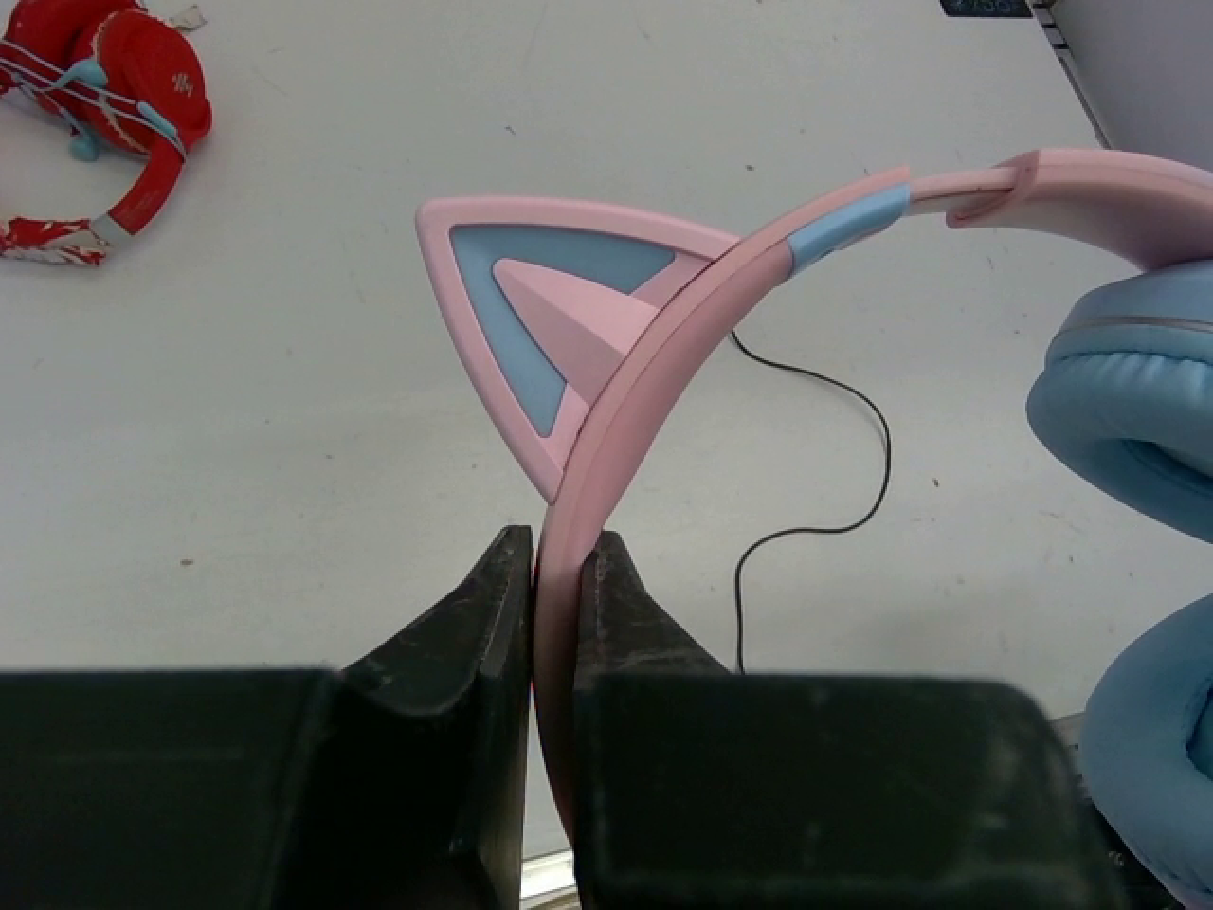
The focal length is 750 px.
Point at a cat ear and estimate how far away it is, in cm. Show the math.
Pixel: (550, 285)
Edge pixels: (419, 211), (624, 357)
Size in pixels = √((624 - 419)² + (357 - 211)²) = 252 px
Physical size ≈ 4.1 cm
Distance from the camera = focal length · physical size / size in pixels = 750 · 4.1 / 252 = 12.2 cm
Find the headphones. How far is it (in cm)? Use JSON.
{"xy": [99, 65], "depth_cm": 47.6}
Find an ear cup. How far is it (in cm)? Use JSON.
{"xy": [1122, 393], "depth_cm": 13.6}
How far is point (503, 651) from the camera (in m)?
0.085
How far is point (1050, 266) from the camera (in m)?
0.664
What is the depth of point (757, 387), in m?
0.566
